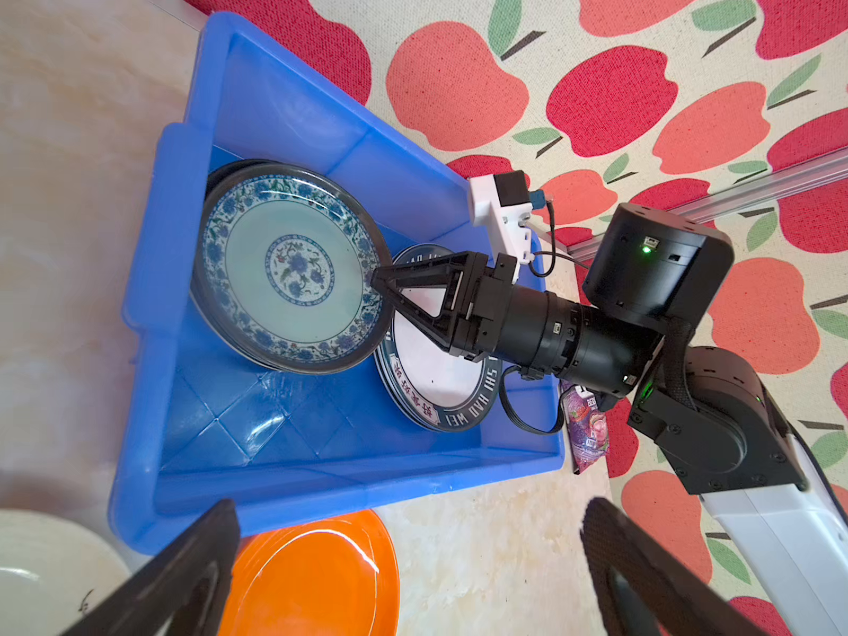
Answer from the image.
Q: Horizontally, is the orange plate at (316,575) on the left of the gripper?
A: yes
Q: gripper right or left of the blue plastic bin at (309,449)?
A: right
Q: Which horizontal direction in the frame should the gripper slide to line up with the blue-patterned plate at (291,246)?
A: left
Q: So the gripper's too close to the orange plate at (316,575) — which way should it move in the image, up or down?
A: up
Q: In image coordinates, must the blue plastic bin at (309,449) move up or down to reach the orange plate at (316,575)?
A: down
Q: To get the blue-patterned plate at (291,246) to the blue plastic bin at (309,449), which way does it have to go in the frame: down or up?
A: down
